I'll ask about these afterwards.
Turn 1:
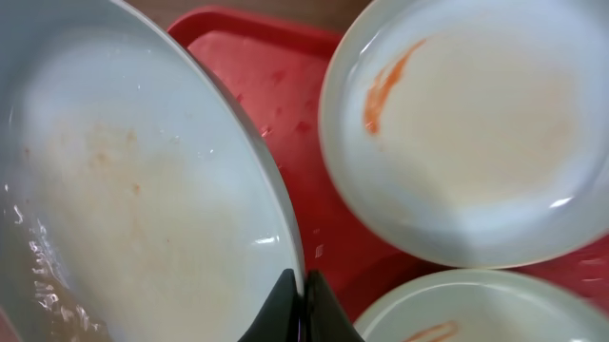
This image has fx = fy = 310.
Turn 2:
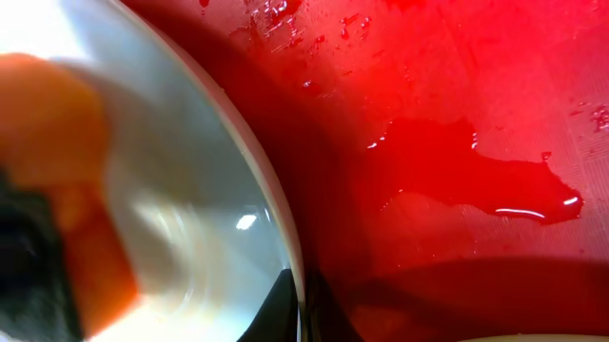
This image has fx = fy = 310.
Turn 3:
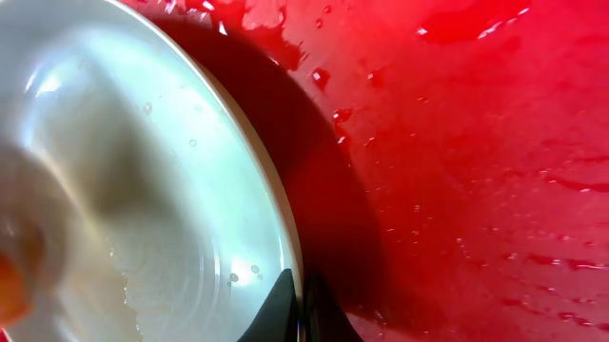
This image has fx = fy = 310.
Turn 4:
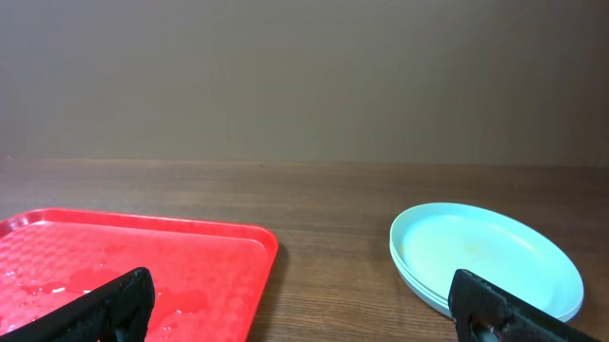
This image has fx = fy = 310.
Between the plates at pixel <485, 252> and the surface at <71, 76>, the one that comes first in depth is the plates at pixel <485, 252>.
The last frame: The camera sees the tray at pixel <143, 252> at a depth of 38.4 centimeters.
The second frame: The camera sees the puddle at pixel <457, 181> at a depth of 7.1 centimeters.
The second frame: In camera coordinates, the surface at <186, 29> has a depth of 7.9 centimeters.
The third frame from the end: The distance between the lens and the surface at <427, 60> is 6.5 centimeters.
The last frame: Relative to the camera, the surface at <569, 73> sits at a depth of 52.9 centimeters.
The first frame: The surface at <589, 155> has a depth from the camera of 16.9 centimeters.
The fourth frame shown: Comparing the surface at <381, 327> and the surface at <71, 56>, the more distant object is the surface at <71, 56>.
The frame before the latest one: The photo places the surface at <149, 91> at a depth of 10.6 centimeters.
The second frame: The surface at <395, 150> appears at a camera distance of 7.3 centimeters.
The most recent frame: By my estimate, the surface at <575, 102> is 54.7 centimeters from the camera.
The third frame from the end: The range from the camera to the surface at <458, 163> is 7.0 centimeters.
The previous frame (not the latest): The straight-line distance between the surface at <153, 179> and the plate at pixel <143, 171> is 0.6 centimeters.
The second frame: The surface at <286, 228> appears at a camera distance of 8.6 centimeters.
